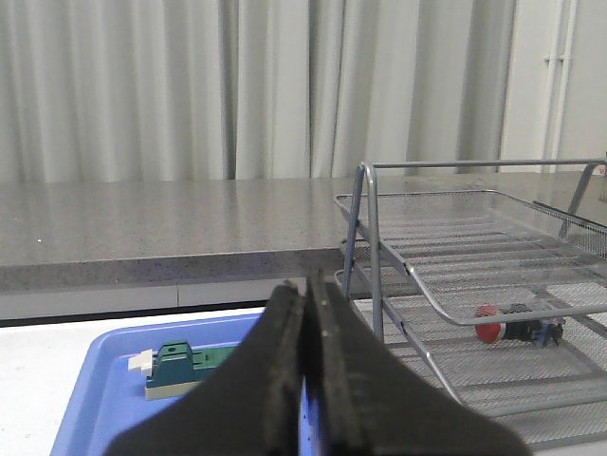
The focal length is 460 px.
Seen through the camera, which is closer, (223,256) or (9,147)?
(223,256)

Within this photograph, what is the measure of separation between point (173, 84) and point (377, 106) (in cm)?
52.7

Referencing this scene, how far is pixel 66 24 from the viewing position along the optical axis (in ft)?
3.48

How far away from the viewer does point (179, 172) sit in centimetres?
117.6

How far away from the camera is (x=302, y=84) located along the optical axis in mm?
1176

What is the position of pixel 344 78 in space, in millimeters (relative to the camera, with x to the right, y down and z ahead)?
(104, -330, 1197)

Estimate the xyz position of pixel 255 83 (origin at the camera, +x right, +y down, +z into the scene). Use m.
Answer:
(-0.122, -0.311, 1.171)

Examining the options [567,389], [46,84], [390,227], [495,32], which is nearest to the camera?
[567,389]

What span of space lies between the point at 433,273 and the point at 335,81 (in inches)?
30.70

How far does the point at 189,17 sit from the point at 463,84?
2.460ft

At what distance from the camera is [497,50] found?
1317 millimetres

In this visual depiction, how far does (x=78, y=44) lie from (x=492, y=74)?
1085 millimetres

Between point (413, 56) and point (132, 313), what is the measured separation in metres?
0.93

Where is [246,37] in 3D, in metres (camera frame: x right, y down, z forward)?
(-0.141, -0.410, 1.132)

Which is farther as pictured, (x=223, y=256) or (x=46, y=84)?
(x=46, y=84)

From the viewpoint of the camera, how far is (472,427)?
2.46 inches

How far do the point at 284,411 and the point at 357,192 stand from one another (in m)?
0.47

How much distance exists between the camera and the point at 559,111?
136.2 centimetres

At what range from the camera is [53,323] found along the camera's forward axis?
2.260ft

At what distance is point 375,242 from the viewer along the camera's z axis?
18.85 inches

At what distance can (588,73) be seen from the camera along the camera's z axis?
52.88 inches

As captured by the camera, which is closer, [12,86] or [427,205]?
[427,205]

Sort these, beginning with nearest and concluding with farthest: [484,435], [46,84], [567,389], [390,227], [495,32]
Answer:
[484,435] < [567,389] < [390,227] < [46,84] < [495,32]
